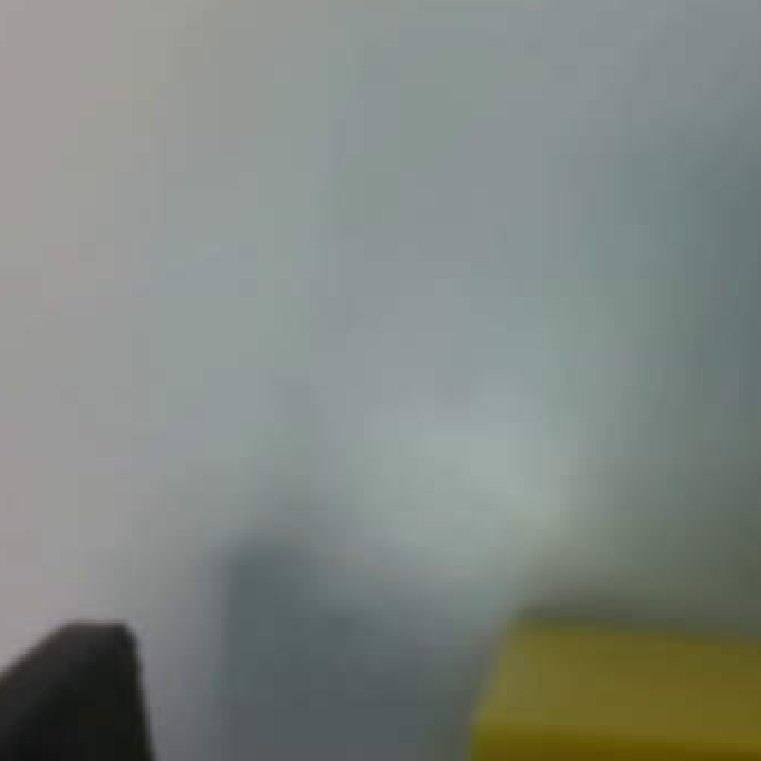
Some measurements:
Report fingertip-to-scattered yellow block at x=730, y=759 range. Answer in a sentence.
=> The Euclidean distance from the gripper fingertips to the scattered yellow block at x=730, y=759 is 0.7 inches.
